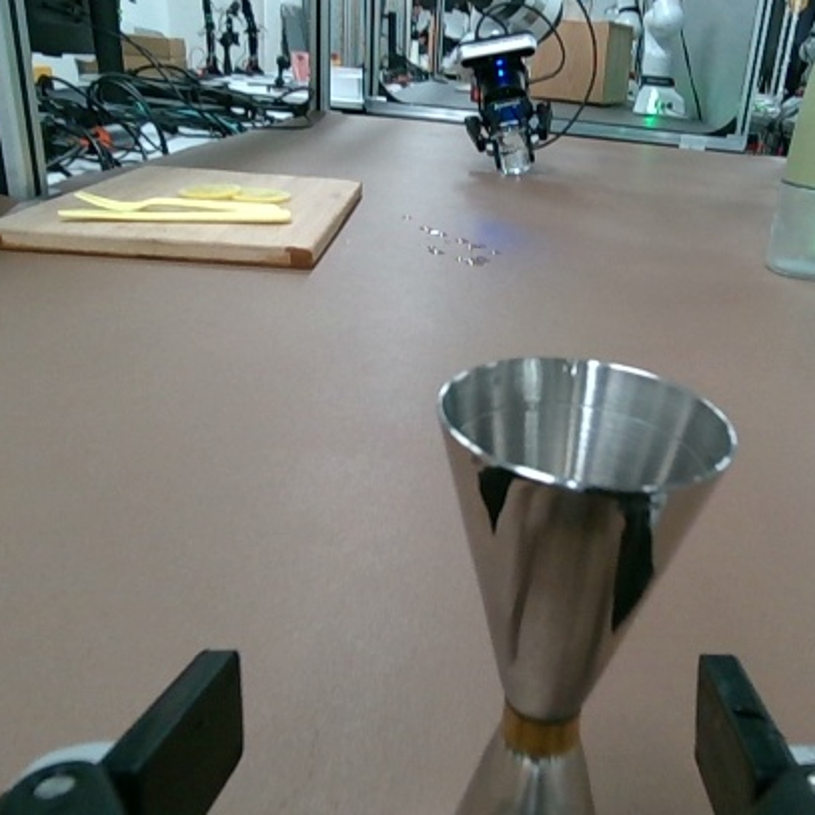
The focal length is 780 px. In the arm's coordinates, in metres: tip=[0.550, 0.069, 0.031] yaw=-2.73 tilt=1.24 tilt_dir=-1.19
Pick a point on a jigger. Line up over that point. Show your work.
Jigger: at (587, 461)
Spot straight below the gripper: (473, 668)
Gap right in the picture ≈ 0.018 m
Gap up in the picture ≈ -0.002 m
Picture right, in the arm's axes = (cos(yaw), sin(yaw)) = (cos(-2.73), sin(-2.73)) = (-0.916, -0.400)
Picture up, in the arm's axes = (-sin(yaw), cos(yaw)) = (0.400, -0.916)
Move = gap right * picture right + gap up * picture up = 0.018 * (-0.916, -0.400) + (-0.002) * (0.400, -0.916) = (-0.017, -0.005) m
Target = tip + move = (0.550, 0.069) + (-0.017, -0.005) = (0.533, 0.064) m
Distance to move = sqrt((-0.017)^2 + (-0.005)^2) = 0.018 m
Lined up before the move (within 0.02 m)? 0.018 < 0.02, so yes
